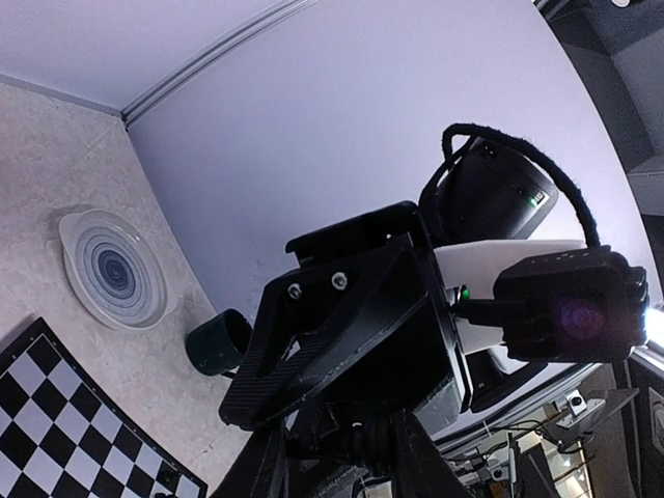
**Which way, up or down in its own camera frame, should the end effector shift to point directly at the black-and-pale-grey chequered board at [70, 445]?**
Per the wrist feed, pointing the jaws at the black-and-pale-grey chequered board needs a move down.

**Going 100 millimeters along the direction the fingers point: short of the black-and-pale-grey chequered board still? Write 1 for yes and 0 for no.**
0

**Estimate the left/right move needed to align the gripper with the black-and-pale-grey chequered board. Report lengths in millimetres.**
In the left-right direction, the black-and-pale-grey chequered board is displaced from the claw by 242 millimeters left.

